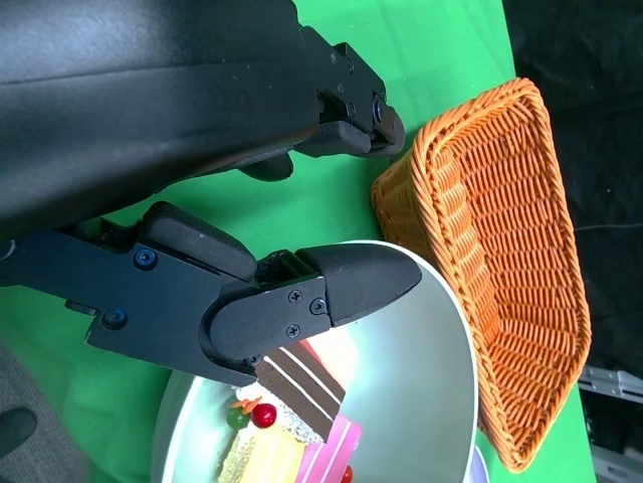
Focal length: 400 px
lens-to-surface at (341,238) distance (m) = 0.312
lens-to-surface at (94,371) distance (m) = 0.206
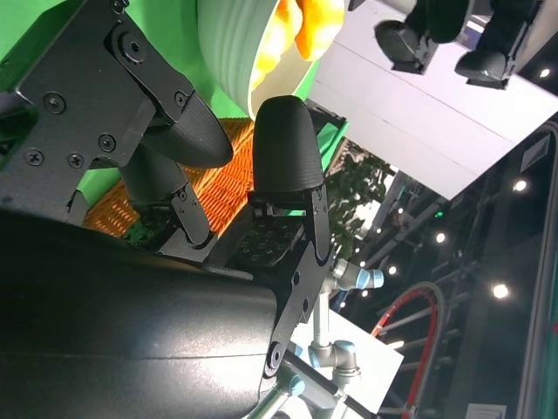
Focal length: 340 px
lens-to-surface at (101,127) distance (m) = 0.066
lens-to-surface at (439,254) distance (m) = 5.227
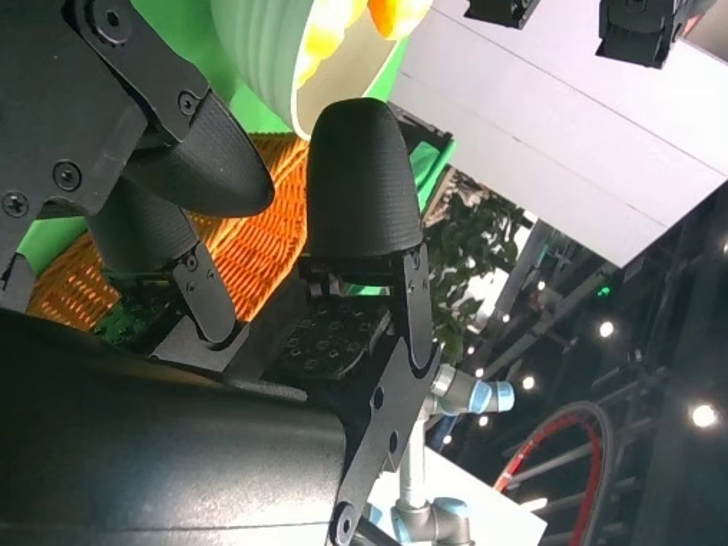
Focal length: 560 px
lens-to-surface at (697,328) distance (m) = 4.084
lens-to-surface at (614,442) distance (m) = 4.332
